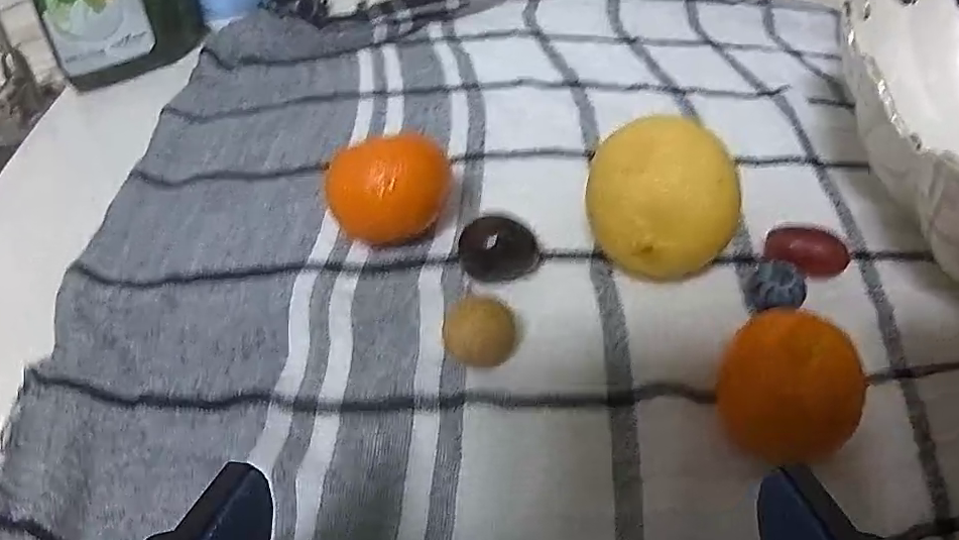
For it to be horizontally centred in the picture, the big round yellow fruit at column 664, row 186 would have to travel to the left.
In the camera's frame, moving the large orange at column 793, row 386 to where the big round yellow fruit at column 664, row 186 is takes 2.8 cm to the left, 5.9 cm up and 3.5 cm forward.
